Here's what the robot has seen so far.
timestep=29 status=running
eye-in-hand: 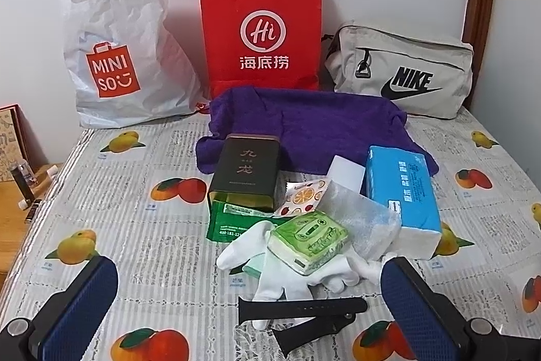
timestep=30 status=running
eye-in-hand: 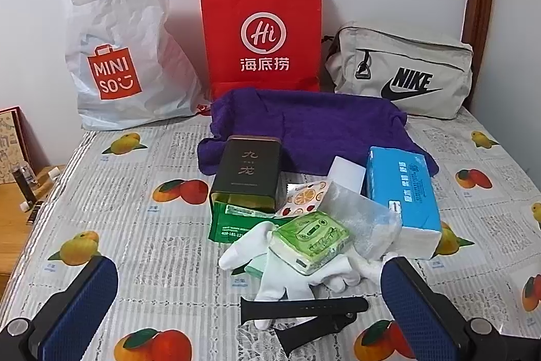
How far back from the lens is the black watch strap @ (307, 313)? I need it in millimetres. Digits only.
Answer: 288
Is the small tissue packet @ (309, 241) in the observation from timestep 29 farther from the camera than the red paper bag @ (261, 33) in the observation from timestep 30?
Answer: No.
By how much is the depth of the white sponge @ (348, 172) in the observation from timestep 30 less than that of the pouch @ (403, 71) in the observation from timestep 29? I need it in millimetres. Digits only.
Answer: 149
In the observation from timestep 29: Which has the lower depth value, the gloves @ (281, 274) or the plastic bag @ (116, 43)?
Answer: gloves
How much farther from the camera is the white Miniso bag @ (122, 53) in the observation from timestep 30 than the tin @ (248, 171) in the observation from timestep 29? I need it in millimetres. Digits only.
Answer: 88
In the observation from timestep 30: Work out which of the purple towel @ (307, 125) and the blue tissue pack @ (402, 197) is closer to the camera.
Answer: blue tissue pack
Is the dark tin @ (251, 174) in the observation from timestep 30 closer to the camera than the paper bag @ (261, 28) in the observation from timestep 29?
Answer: Yes.
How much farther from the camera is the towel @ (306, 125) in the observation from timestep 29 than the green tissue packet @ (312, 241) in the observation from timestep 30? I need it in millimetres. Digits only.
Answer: 272
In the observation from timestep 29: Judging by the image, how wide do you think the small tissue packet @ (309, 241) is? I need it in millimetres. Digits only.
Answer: 63
